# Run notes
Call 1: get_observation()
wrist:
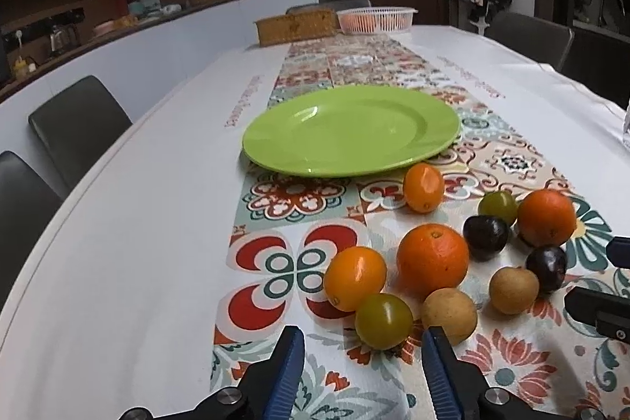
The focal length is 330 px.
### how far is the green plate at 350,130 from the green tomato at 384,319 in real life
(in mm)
240 mm

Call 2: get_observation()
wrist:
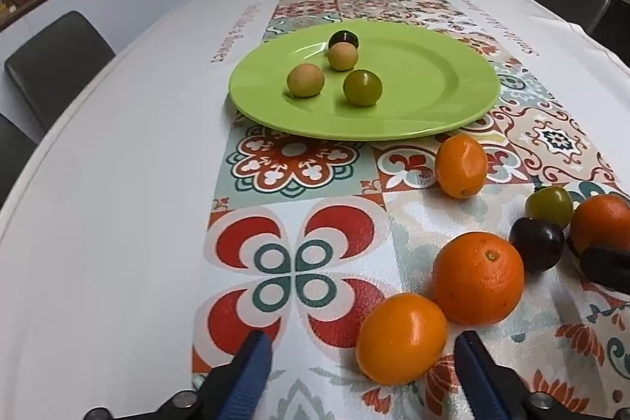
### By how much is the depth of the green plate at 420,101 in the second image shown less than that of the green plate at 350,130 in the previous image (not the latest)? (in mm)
102 mm

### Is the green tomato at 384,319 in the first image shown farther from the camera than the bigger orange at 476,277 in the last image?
yes

